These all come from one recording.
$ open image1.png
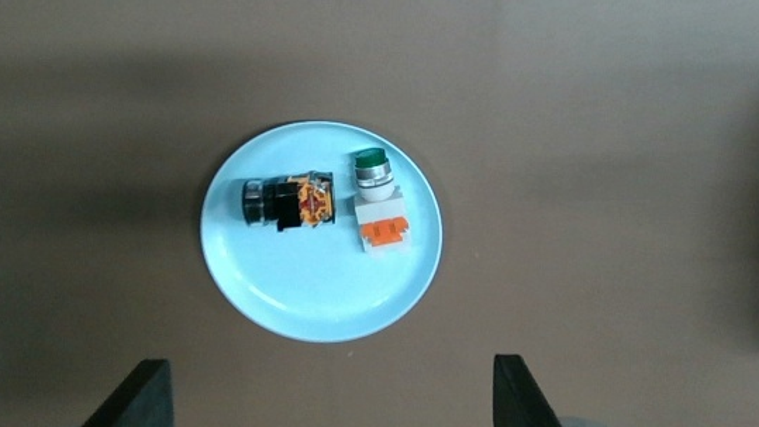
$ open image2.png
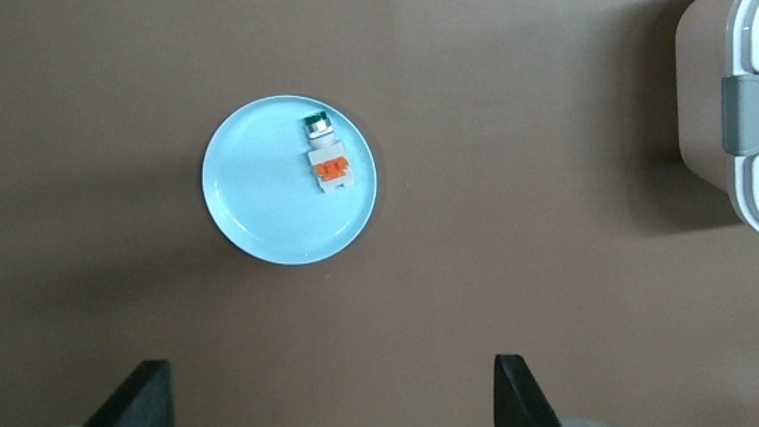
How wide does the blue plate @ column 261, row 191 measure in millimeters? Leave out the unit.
186
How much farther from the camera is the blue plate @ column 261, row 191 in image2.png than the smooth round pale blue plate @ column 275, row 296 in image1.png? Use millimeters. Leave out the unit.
144
